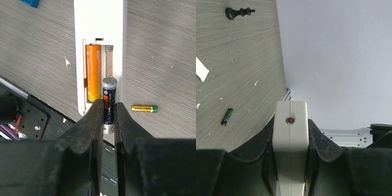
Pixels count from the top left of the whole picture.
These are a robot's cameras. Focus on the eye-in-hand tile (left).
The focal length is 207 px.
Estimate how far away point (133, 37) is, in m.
0.351
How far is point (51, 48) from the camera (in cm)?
41.5
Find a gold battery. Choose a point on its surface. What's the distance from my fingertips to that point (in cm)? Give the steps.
Where the fingertips would meet: pixel (108, 105), depth ~ 14.9 cm
Gold battery: pixel (143, 108), depth ~ 34.5 cm
Ahead = object depth - fingertip depth = 34.5 - 14.9 = 19.6 cm
Right of the fingertips ~ 5.4 cm
Down from the fingertips ~ 2.7 cm
Straight-line distance = sqrt(ahead**2 + right**2 + down**2) = sqrt(19.6**2 + 5.4**2 + 2.7**2) = 20.5 cm
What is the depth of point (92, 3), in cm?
14.1
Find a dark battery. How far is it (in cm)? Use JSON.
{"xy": [109, 92], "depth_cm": 14.1}
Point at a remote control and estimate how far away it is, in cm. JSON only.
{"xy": [99, 15], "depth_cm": 14.3}
